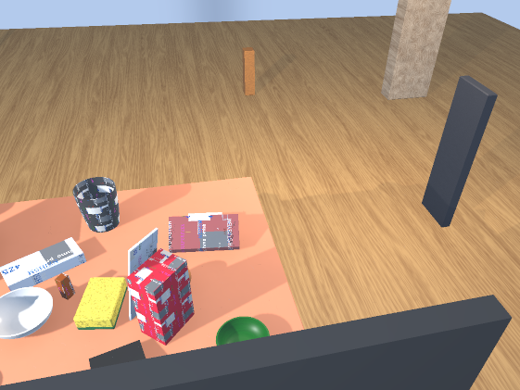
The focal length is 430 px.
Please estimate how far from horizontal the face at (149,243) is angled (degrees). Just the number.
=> 77
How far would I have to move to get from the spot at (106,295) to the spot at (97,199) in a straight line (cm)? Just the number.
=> 22.9
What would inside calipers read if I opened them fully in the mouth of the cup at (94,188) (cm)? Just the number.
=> 8.6
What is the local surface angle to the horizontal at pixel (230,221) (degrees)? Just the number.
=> 31
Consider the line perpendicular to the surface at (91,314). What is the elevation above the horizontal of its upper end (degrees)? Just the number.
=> 87
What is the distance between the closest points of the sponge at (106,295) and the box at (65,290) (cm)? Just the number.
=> 3.1
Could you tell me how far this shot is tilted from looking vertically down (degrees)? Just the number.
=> 54
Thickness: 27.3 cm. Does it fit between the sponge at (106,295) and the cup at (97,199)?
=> No.
